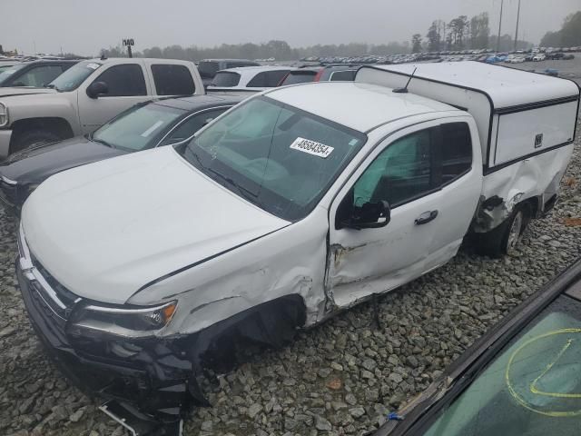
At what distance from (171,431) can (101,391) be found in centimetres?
43

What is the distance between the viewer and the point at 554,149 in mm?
4840

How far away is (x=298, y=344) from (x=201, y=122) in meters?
3.10

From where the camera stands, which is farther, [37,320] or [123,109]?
[123,109]

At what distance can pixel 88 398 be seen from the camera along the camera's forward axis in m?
2.78

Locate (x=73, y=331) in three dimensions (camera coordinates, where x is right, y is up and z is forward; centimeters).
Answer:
(-107, -56, 233)

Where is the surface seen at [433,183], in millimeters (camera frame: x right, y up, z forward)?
(1089, 266, 3588)

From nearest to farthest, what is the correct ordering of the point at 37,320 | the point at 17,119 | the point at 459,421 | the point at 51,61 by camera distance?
1. the point at 459,421
2. the point at 37,320
3. the point at 17,119
4. the point at 51,61

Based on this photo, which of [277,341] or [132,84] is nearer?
[277,341]

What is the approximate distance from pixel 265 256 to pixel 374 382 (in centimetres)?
125

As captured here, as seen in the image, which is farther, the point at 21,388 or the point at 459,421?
the point at 21,388

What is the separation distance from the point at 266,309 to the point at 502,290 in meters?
2.61

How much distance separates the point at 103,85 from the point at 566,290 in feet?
21.6

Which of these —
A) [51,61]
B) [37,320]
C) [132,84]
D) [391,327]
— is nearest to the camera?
[37,320]

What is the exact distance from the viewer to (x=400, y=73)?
4.57 m

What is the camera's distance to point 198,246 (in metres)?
2.51

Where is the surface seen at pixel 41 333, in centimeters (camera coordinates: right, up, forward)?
(-134, -62, 253)

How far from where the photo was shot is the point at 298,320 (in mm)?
3020

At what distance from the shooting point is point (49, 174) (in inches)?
177

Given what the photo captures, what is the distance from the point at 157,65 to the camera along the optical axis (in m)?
7.61

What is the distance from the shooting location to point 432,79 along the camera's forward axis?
14.1ft

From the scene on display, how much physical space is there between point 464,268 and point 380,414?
2267mm

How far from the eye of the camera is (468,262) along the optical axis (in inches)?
189
